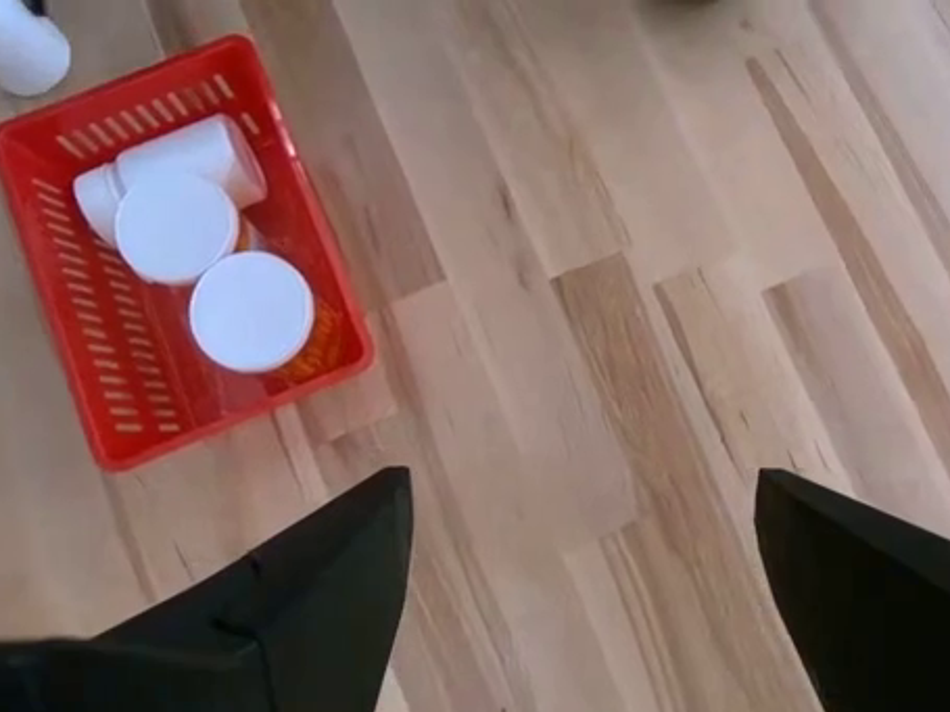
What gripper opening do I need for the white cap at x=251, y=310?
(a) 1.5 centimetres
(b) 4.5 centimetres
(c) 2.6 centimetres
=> b
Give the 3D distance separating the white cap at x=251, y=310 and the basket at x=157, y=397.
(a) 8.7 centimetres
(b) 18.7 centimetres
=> a
